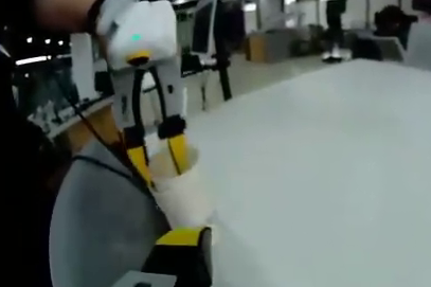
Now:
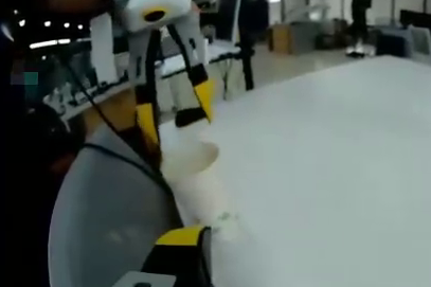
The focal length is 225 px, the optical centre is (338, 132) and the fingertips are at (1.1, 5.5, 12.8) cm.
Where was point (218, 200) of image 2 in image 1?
[203, 203]
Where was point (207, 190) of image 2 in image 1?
[191, 192]
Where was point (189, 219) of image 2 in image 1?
[177, 226]
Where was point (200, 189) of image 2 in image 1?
[185, 191]
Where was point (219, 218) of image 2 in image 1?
[208, 223]
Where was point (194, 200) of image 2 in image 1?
[180, 203]
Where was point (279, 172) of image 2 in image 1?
[259, 176]
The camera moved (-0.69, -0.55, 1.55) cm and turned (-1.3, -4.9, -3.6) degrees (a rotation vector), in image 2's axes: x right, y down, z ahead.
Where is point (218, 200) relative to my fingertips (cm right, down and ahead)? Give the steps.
Match in image 1: (203, 203)
Lens distortion: too large to triangulate
Depth by eye ≈ 21.2 cm
Right of the camera ≈ -13.0 cm
Down from the camera ≈ 7.4 cm
Offset = (right, down, depth) - fingertips = (-13.0, 7.4, 21.2) - (1.1, 5.5, 12.8) = (-14.1, 1.9, 8.4) cm
If I closed now, would that point be between the fingertips? no
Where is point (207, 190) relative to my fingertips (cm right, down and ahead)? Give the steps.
Match in image 1: (191, 192)
Lens distortion: too large to triangulate
Depth by eye ≈ 19.4 cm
Right of the camera ≈ -13.2 cm
Down from the camera ≈ 5.8 cm
Offset = (right, down, depth) - fingertips = (-13.2, 5.8, 19.4) - (1.1, 5.5, 12.8) = (-14.3, 0.3, 6.6) cm
If I closed now, would that point be between the fingertips? no
